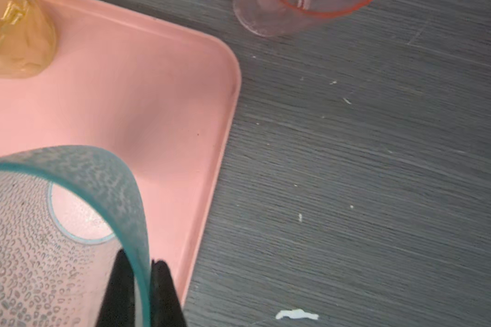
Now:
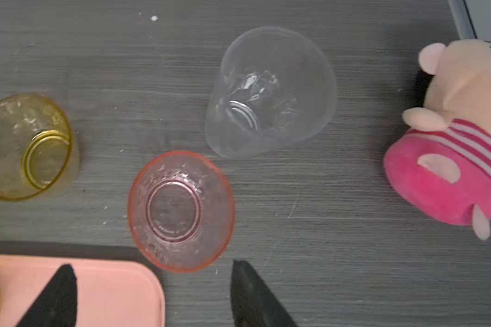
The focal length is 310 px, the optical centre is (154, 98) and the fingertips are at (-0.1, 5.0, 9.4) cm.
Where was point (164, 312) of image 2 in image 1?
[236, 98]
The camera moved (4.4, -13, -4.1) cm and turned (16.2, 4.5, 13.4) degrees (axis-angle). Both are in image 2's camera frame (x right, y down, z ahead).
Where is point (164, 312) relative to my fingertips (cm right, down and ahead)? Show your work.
Same point in image 1: (236, 98)
Lens distortion: small, but non-square pixels can throw off triangulation
Estimated depth ≈ 28.8 cm
Right of the camera ≈ 0.9 cm
Down from the camera ≈ 18.7 cm
Offset = (right, down, depth) − fingertips = (0.9, 18.7, 28.8) − (-0.1, 5.0, 9.4) = (1.0, 13.7, 19.4) cm
Between the fingers? no
